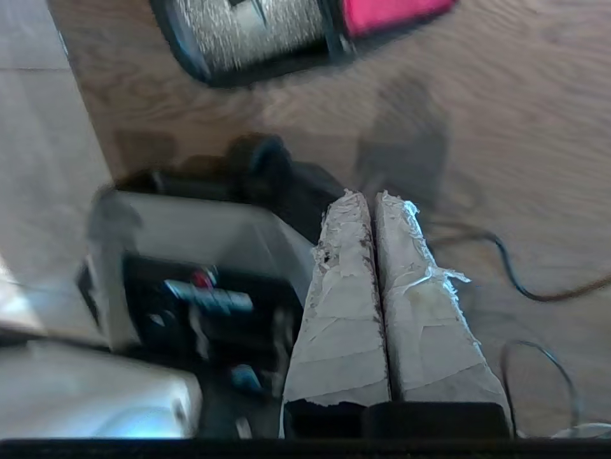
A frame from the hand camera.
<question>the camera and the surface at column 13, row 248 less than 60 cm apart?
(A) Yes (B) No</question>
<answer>(B) No</answer>
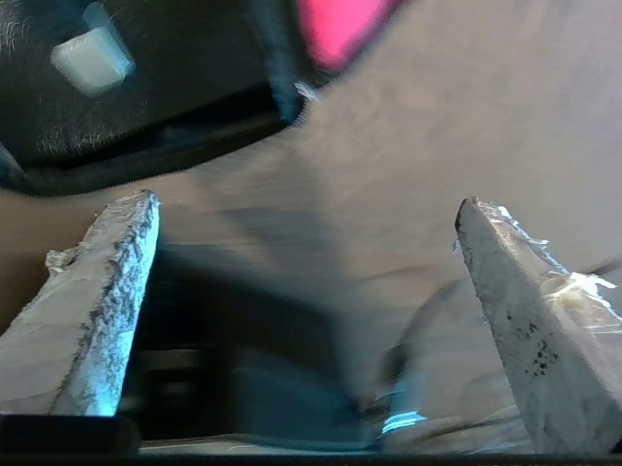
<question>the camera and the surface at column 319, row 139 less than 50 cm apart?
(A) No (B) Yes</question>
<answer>(B) Yes</answer>
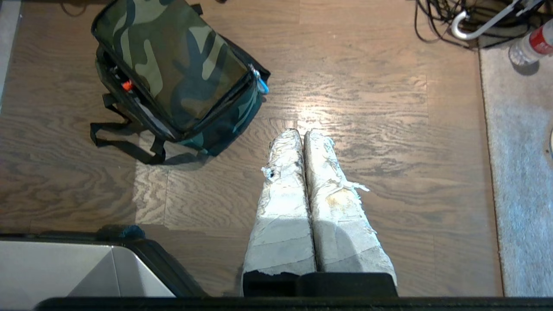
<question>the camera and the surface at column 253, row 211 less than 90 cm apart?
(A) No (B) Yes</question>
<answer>(B) Yes</answer>
